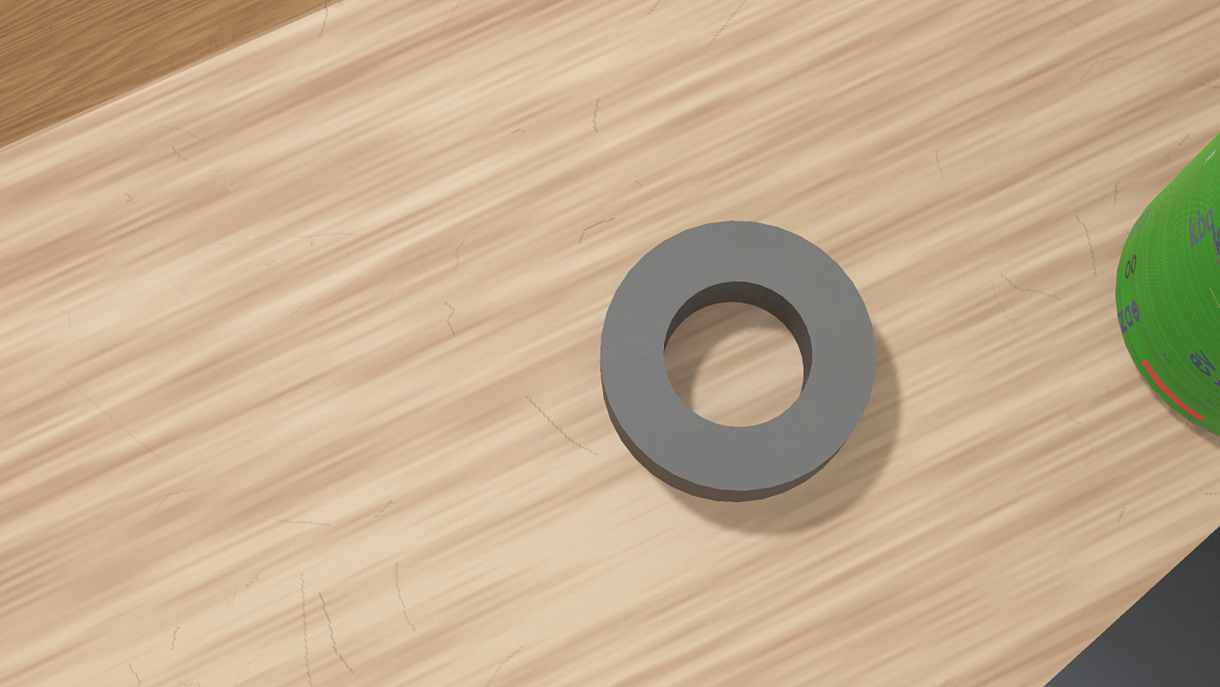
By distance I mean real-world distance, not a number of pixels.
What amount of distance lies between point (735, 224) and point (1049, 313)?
7.6 centimetres

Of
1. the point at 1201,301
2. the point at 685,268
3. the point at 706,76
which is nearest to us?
the point at 1201,301

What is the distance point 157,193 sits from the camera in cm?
41.7

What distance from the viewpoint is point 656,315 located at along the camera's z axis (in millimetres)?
390

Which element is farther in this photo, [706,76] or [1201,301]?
[706,76]

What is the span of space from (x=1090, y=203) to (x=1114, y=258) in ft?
0.046

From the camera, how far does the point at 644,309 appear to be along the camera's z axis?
1.281 ft

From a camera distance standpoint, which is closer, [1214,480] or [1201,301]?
[1201,301]

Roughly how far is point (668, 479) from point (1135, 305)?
108mm

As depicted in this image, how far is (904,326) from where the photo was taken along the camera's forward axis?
0.409 m

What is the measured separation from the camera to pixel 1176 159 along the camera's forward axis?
0.417m

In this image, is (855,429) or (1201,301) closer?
(1201,301)

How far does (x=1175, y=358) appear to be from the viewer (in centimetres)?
37.9

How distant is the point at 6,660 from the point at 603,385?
143 millimetres

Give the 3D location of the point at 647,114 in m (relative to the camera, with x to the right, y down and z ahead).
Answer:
(0.009, -0.053, 0.420)

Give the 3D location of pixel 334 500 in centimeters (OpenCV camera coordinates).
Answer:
(-6.1, 3.5, 40.1)

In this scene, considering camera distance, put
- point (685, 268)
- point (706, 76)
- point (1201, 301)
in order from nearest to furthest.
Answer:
point (1201, 301) → point (685, 268) → point (706, 76)

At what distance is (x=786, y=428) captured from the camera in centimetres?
38.5

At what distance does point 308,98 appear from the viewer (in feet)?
1.382

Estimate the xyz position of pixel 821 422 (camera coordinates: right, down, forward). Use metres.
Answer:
(0.045, 0.017, 0.385)

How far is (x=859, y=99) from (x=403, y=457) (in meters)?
0.134

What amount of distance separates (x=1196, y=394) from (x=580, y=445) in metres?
0.133

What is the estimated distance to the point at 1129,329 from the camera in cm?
39.8
